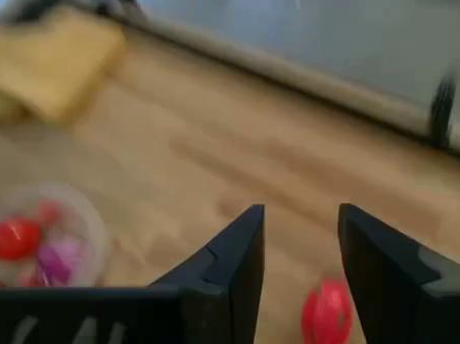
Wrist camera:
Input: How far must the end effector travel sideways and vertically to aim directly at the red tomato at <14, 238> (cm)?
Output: Left: 31.6 cm, down: 16.4 cm.
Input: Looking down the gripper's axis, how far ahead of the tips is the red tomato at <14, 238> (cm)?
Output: 23.4 cm.
